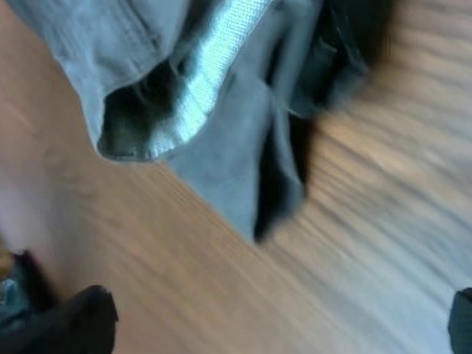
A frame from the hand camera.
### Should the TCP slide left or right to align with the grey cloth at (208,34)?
left

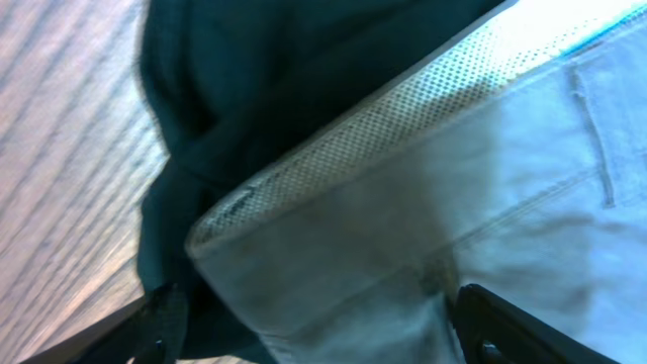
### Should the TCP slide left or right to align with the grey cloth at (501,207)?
right

